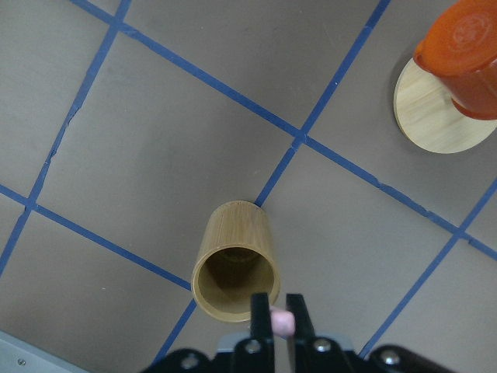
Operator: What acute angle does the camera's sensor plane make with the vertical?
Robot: Roughly 75°.
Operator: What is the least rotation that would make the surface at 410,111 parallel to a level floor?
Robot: Roughly 1°.
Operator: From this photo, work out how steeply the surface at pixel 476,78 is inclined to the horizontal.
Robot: Roughly 54°.
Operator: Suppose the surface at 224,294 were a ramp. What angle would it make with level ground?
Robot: Roughly 89°.
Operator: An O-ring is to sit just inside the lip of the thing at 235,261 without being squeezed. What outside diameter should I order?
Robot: Roughly 7.5 cm.
